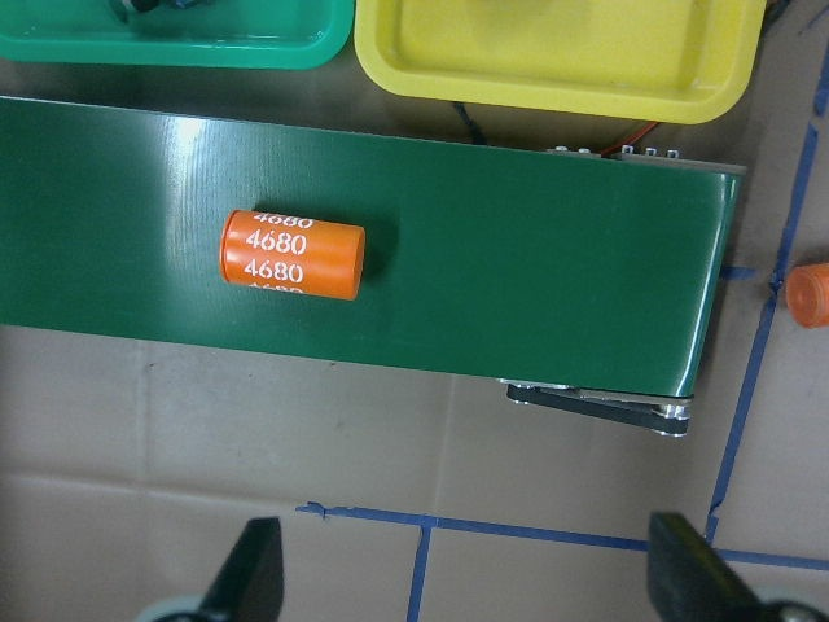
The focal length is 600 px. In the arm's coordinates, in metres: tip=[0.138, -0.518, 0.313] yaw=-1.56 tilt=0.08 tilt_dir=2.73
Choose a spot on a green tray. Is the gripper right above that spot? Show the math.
Green tray: pixel (220, 33)
Where the gripper would land: (448, 336)
Offset right in the picture ≈ -0.160 m
Offset up in the picture ≈ 0.209 m
Picture right, in the arm's axes = (cos(yaw), sin(yaw)) = (cos(-1.56), sin(-1.56)) = (0.011, -1.000)
Picture up, in the arm's axes = (-sin(yaw), cos(yaw)) = (1.000, 0.011)
Move = offset right · picture right + offset up · picture up = -0.160 · (0.011, -1.000) + 0.209 · (1.000, 0.011) = (0.207, 0.162) m
Target = tip + move = (0.138, -0.518) + (0.207, 0.162) = (0.345, -0.356) m
Distance to move = √(0.207² + 0.162²) = 0.263 m
Lined up (within 0.02 m)? 0.263 ≥ 0.02, so no
